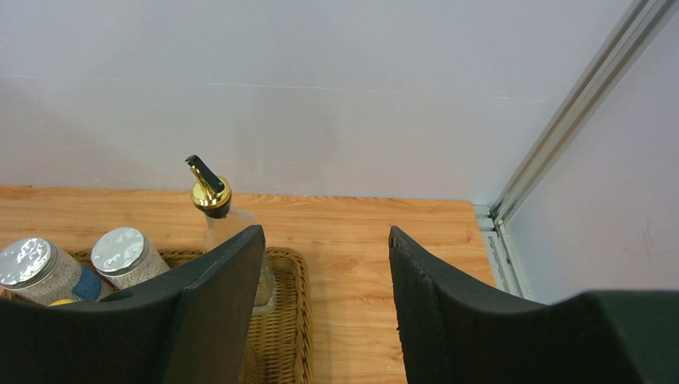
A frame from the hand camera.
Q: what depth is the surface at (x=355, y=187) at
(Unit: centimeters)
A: 63.6 cm
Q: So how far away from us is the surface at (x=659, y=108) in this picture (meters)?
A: 0.373 m
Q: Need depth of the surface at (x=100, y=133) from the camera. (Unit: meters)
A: 0.534 m
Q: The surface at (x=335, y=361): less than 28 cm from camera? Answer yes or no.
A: No
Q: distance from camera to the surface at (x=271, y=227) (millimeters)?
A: 603 mm
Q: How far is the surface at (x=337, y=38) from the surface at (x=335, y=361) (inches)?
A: 16.8 in
